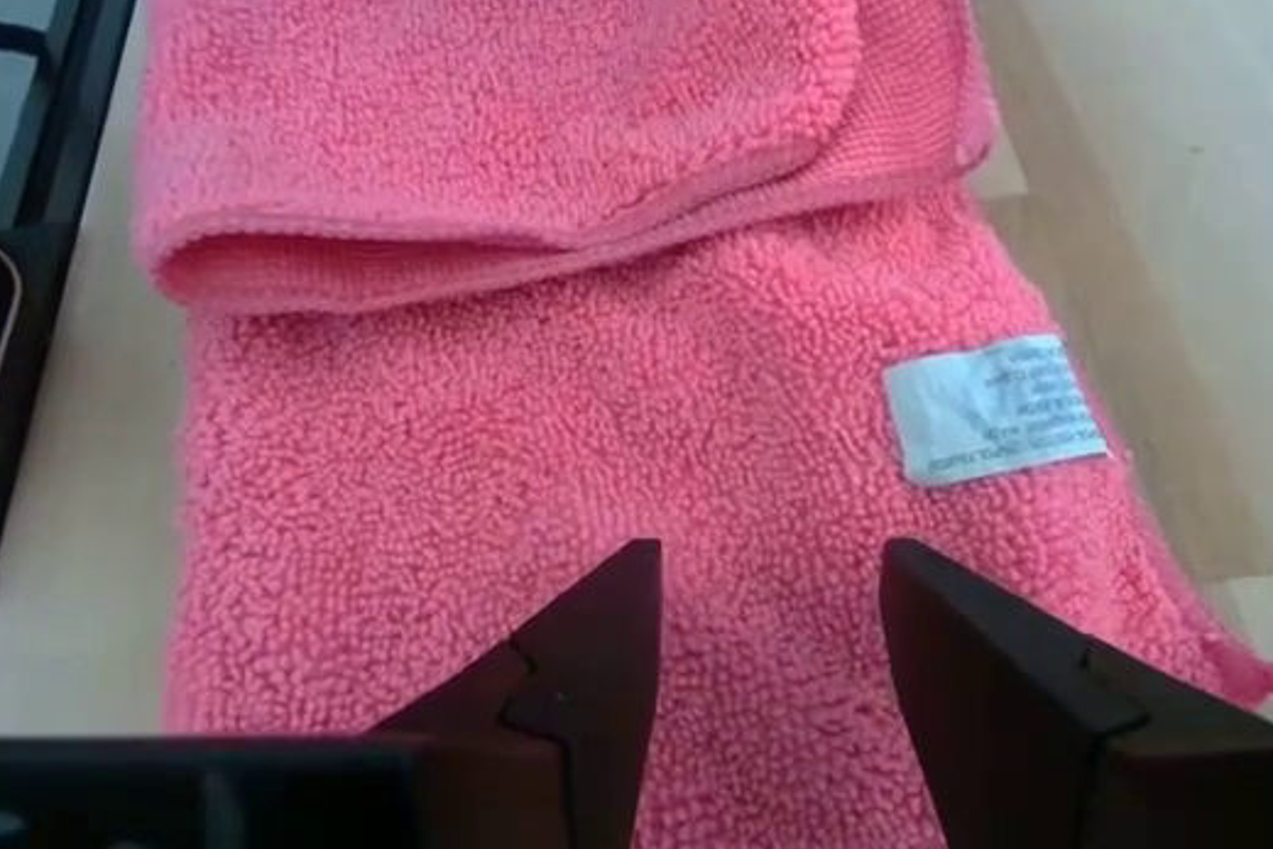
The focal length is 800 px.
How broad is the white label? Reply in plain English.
I'd estimate 0.7 inches.
